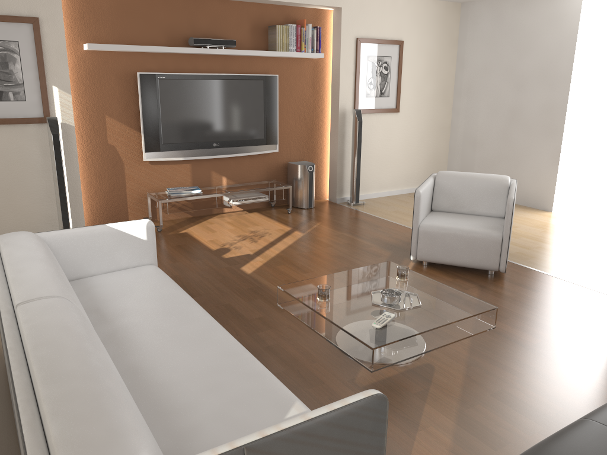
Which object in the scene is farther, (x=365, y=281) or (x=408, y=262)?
(x=408, y=262)

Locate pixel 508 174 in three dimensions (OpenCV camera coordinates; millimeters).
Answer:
(2637, -683, 6769)

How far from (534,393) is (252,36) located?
4665 millimetres

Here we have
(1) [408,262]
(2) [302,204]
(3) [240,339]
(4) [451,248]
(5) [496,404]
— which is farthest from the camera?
(2) [302,204]

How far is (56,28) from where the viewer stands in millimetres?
4573

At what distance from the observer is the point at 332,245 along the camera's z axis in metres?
4.96

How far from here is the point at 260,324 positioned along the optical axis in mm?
3346

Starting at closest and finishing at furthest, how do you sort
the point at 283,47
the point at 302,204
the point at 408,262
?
the point at 408,262 < the point at 283,47 < the point at 302,204

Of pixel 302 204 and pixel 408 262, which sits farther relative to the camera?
pixel 302 204

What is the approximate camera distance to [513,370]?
2852mm

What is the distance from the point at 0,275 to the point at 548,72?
6001 mm

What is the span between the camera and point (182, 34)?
5408mm

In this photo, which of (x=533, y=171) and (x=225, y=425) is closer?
(x=225, y=425)

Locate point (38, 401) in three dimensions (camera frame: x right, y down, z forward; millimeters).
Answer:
(-709, 468, 1409)

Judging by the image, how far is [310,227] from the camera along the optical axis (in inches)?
218

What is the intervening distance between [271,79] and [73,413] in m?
5.13

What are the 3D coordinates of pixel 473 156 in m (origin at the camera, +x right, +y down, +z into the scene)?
(2.33, -0.97, 7.20)

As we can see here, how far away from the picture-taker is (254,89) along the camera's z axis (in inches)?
231

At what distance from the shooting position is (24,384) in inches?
59.3

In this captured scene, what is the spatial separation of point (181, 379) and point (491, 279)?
2886mm

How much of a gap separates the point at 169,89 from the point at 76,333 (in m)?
4.11

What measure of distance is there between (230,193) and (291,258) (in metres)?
1.41

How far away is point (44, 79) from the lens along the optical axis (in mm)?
4592
